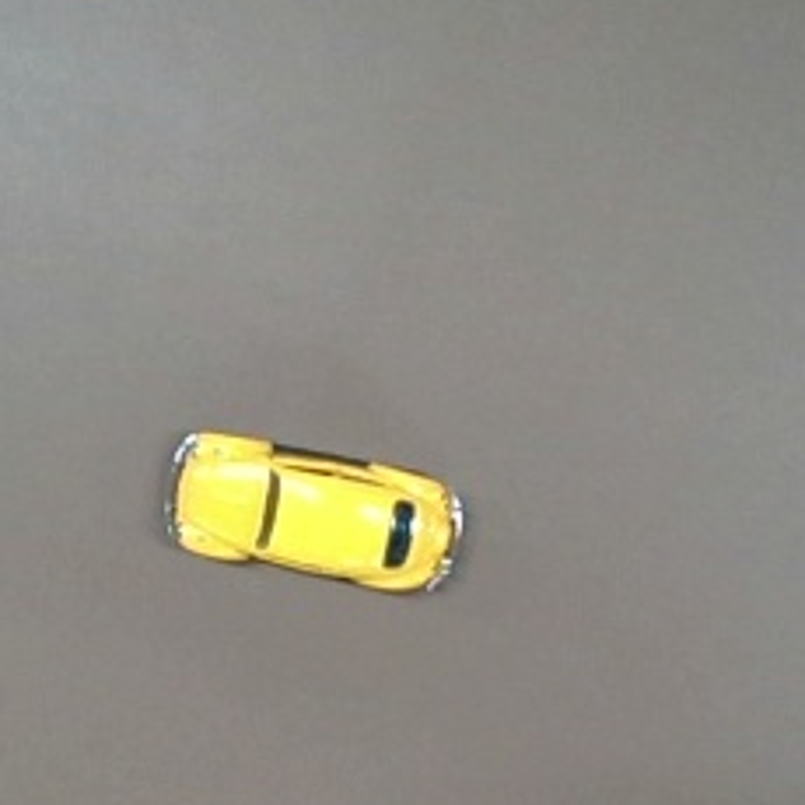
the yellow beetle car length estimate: 11.1 cm
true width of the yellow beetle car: 4.4 cm
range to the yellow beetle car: 49.6 cm
